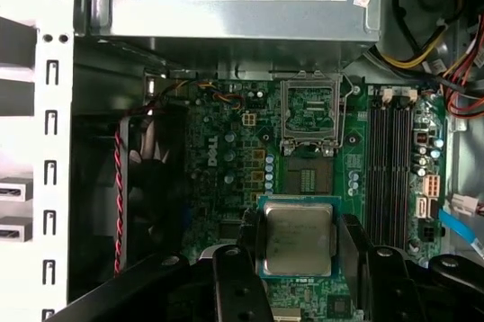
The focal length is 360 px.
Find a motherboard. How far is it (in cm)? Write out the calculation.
Pixel: (291, 155)
Endpoints: (189, 196), (443, 202)
Size in the image = sqrt((443 - 189)**2 + (202 - 196)**2) = 254 px
True size ~ 22.1 cm
Distance = focal length * true size / size in the image = 360 * 22.1 / 254 = 31.3 cm
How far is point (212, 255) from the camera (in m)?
0.107
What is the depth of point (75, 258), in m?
0.163
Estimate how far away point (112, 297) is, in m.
0.082
